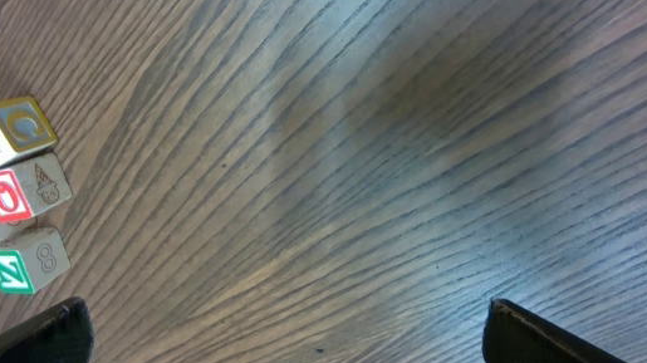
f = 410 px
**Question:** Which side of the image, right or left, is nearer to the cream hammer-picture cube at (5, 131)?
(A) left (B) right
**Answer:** A

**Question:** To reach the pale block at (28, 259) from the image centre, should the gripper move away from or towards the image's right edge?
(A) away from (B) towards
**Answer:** A

